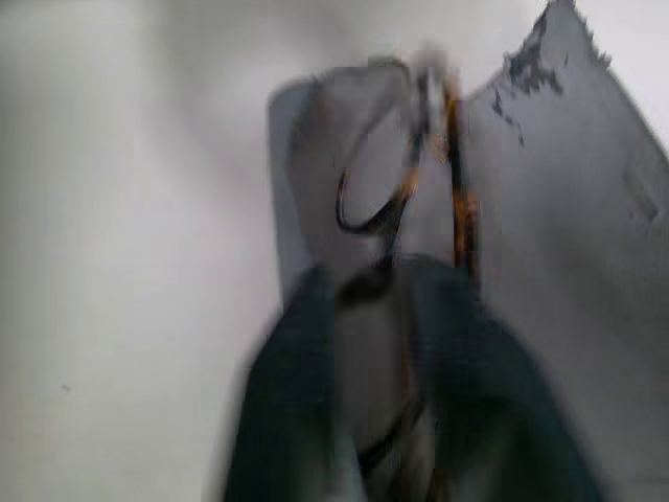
the spot at (278,333) distance from lens: 7 cm
